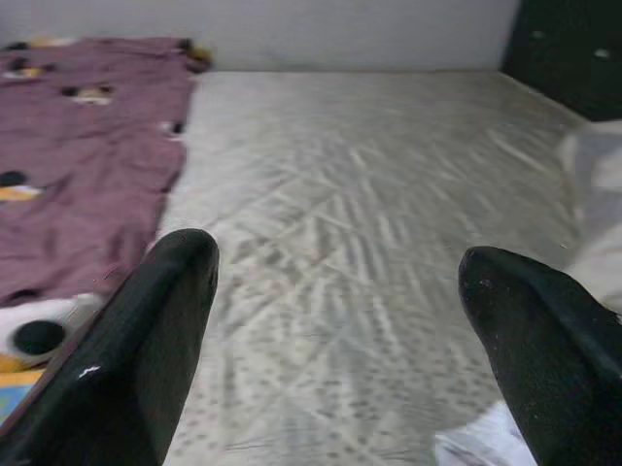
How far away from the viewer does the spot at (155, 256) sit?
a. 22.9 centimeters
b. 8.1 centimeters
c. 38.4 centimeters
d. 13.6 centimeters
b.
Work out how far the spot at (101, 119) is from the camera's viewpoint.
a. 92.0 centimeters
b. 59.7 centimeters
a.
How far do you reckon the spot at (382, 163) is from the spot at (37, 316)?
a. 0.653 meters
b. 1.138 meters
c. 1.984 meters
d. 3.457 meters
a.
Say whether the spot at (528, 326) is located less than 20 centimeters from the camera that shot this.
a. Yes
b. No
a.
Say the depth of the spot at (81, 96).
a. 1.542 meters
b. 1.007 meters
b.
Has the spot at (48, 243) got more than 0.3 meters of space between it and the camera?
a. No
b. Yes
b.
